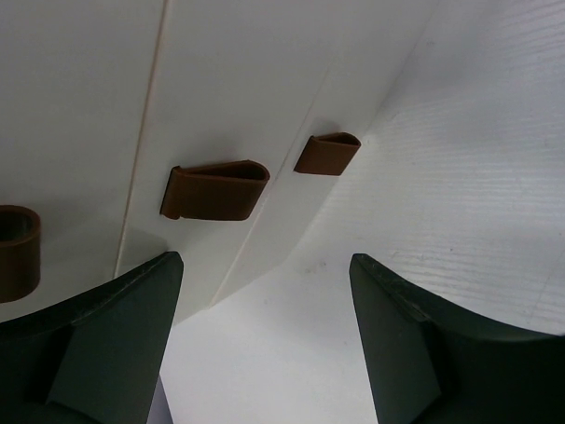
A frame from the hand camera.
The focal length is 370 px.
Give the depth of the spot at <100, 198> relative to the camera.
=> 9.6 cm.
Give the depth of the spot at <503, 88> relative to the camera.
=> 17.1 cm.
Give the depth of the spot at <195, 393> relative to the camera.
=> 43.4 cm.
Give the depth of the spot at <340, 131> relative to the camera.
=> 18.5 cm.
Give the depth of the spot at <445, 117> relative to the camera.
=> 18.9 cm.
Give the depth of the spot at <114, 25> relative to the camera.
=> 7.1 cm.
